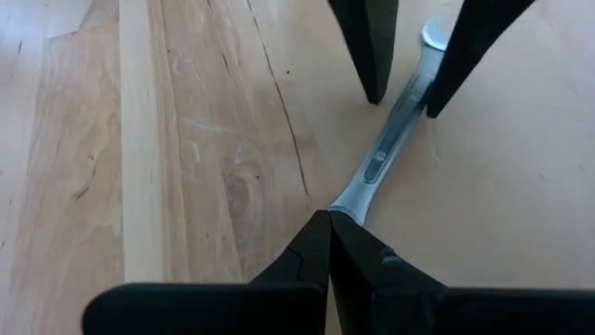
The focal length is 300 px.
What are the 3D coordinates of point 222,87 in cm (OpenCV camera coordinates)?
(-3.0, -3.2, 11.6)

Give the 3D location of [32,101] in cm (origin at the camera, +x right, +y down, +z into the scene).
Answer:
(-10.9, -2.8, 12.1)

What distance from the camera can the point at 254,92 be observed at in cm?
11.3

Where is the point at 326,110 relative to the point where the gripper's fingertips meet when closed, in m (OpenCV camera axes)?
(-0.001, -0.040, 0.001)

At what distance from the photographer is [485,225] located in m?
0.09

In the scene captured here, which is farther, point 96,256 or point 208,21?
point 208,21

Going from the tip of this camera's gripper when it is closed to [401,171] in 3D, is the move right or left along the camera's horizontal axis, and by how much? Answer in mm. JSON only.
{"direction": "right", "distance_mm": 23}

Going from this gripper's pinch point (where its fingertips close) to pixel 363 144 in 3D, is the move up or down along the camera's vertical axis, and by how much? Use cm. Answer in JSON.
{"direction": "up", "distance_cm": 2.7}

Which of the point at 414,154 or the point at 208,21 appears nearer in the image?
the point at 414,154

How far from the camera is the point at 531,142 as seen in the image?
101mm

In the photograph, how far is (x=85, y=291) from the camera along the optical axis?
0.09m

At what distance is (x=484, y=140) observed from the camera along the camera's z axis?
0.10 meters

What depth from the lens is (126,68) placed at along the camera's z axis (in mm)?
126

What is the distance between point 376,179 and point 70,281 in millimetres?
103

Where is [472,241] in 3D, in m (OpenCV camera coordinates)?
(0.052, 0.022, 0.090)

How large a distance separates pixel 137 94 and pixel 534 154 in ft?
0.48

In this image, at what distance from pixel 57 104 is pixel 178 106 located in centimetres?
5.1

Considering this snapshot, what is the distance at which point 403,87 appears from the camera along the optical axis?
0.11 metres

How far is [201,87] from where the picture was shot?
0.394 feet

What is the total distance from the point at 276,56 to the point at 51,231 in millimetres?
101

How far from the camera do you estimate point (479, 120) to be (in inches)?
4.16

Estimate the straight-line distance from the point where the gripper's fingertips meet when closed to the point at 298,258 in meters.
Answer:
0.04

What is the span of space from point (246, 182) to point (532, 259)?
8.9 cm

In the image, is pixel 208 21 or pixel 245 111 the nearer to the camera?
pixel 245 111

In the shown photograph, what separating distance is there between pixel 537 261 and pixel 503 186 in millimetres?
23
